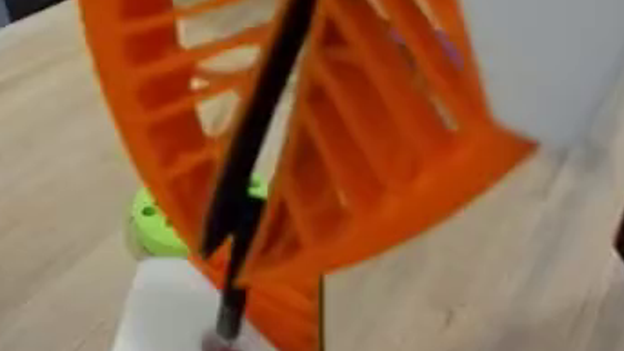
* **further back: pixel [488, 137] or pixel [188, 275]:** pixel [188, 275]
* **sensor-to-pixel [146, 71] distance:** 127 millimeters
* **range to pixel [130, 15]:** 124 millimeters
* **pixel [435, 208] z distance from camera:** 119 millimeters
